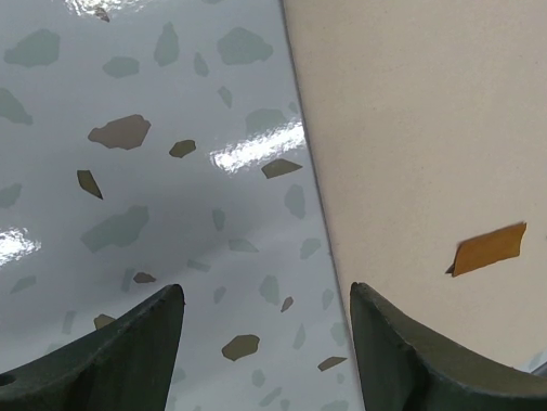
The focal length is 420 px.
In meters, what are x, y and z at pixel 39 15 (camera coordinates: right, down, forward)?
(-0.072, -0.059, 0.134)

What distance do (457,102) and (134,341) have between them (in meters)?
0.184

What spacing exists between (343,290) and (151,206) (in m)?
0.108

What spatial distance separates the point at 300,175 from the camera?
187mm

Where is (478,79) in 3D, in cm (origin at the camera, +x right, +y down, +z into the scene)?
(10.2, -6.2, 20.7)

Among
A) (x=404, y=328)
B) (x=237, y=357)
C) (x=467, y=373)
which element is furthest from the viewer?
(x=237, y=357)

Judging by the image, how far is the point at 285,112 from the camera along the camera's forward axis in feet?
0.575

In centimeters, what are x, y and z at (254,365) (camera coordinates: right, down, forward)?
(-1.0, 8.1, 21.1)

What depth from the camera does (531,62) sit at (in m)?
0.217

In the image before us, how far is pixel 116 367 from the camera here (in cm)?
8.7

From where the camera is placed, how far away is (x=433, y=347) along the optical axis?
0.086 metres

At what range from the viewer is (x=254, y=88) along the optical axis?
0.167 m

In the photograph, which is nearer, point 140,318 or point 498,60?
point 140,318

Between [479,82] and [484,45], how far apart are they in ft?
0.058

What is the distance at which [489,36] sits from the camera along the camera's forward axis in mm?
201

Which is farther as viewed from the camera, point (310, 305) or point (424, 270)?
point (424, 270)

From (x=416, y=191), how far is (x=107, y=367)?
0.173 m

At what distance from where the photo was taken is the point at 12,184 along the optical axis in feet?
0.477

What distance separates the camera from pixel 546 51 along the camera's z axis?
0.219 m

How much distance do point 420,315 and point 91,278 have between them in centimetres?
18.2

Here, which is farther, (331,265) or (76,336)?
(331,265)

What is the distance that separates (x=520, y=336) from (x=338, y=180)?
21.4cm

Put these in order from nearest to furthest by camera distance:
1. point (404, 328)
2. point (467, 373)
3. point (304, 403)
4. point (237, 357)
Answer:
point (467, 373) < point (404, 328) < point (237, 357) < point (304, 403)
